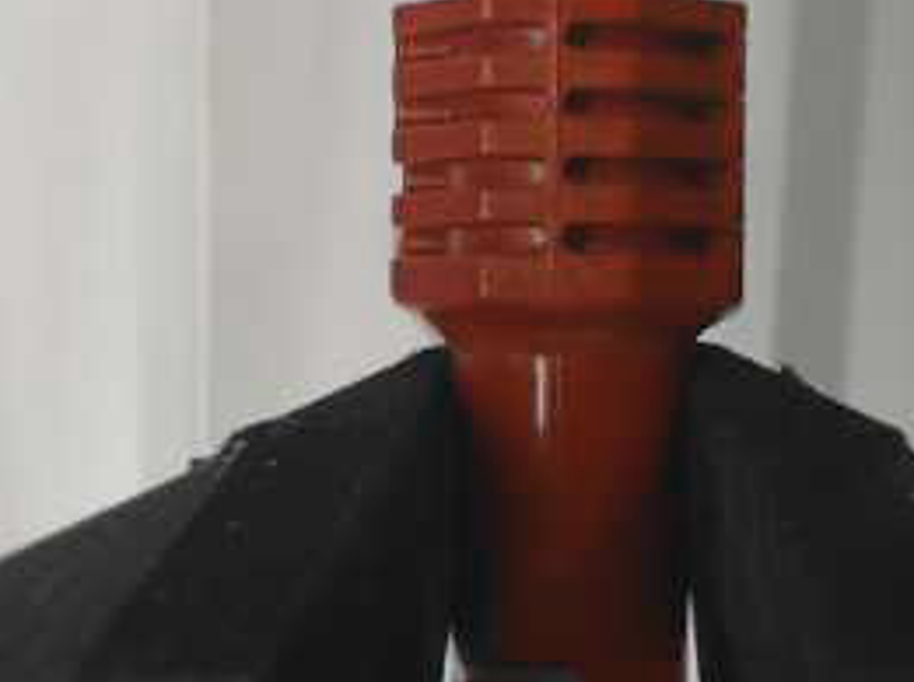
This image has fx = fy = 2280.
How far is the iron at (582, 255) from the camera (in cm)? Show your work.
True size ~ 2.3 cm
Opposite edges: (393, 255), (740, 255)
Size in pixels = 740 - 393 = 347 px
Distance = focal length * true size / size in pixels = 2280 * 2.3 / 347 = 15.1 cm
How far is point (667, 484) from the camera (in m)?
0.152
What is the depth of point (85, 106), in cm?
21.8
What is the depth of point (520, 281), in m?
0.146
